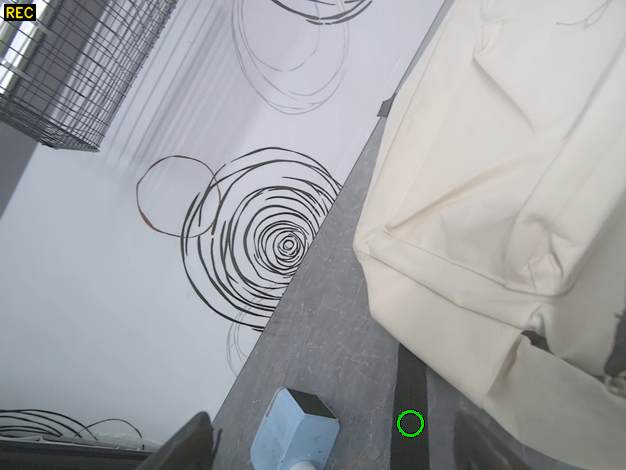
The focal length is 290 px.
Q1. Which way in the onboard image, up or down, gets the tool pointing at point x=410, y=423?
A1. Down.

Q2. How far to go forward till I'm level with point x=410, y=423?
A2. 7.8 cm.

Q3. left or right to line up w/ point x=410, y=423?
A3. Right.

